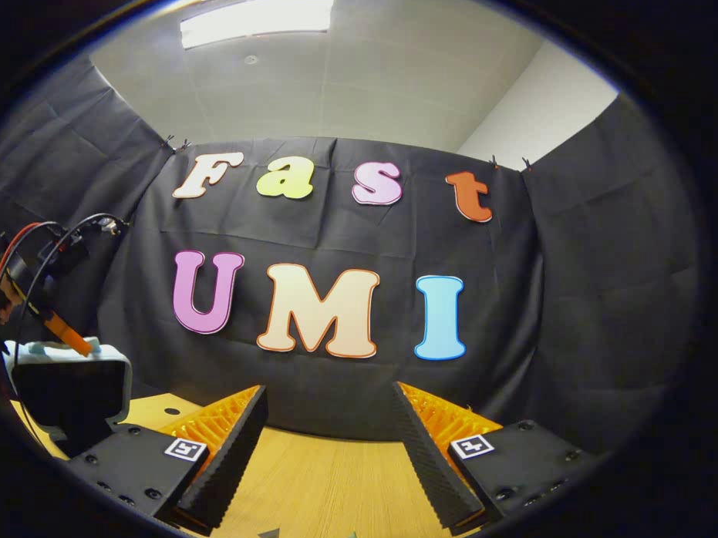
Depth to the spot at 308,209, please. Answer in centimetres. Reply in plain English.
The z-distance from the camera to the spot at 308,209 is 88.5 centimetres.
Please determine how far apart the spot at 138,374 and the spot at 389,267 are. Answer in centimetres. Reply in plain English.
distance from the spot at 138,374 to the spot at 389,267 is roughly 110.5 centimetres
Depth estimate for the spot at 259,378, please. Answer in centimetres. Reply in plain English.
The distance from the camera to the spot at 259,378 is 64.6 centimetres.
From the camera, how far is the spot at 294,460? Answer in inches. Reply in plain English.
The spot at 294,460 appears at a camera distance of 17.7 inches.
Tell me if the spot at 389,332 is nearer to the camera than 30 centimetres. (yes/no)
No.
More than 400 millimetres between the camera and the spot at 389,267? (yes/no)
Yes.
